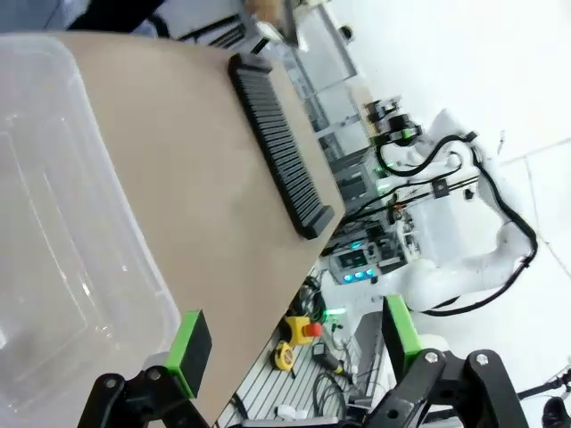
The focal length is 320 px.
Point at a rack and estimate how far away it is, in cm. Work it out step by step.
Location: (277, 144)
Endpoints: (243, 55), (320, 234)
Size in pixels = √((320 - 243)² + (234 - 55)²) = 195 px
Physical size ≈ 48.0 cm
Depth = focal length · physical size / size in pixels = 320 · 48.0 / 195 = 78.8 cm
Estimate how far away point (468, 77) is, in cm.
336.1
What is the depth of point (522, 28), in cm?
274.4
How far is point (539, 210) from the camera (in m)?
3.587
